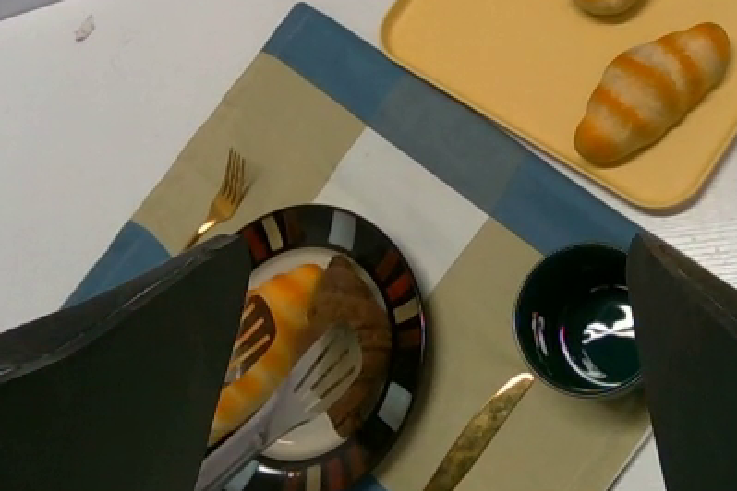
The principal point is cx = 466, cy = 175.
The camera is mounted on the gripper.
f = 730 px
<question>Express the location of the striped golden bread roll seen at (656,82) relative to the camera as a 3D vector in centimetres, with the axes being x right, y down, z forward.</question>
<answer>(13.0, -6.4, 49.4)</answer>
